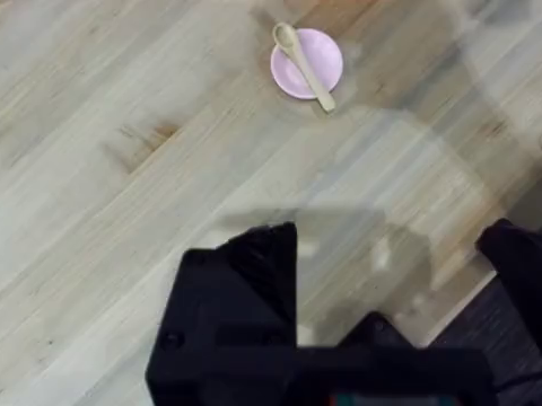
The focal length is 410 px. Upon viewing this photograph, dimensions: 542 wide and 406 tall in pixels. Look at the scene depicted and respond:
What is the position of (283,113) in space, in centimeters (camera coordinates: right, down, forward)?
(1.5, -9.9, 45.6)

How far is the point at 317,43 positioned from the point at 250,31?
7.7 cm

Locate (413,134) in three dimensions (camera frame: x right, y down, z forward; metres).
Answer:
(0.160, -0.077, 0.452)

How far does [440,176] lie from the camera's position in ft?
1.470

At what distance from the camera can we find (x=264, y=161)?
452mm

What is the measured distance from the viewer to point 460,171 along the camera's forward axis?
17.65 inches

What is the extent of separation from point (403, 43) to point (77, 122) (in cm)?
37.1

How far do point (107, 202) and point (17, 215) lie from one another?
94mm

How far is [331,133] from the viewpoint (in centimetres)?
45.3

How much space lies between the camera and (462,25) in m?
0.462

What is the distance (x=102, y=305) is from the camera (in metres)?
0.442

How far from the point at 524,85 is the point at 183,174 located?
1.309 ft

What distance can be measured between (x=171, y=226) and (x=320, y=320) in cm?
18.9

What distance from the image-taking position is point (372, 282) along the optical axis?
0.440 meters

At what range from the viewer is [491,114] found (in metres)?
0.453

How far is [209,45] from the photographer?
463 millimetres

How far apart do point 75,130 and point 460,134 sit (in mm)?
423

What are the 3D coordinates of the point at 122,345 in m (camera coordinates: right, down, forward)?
(-0.154, 0.149, 0.438)
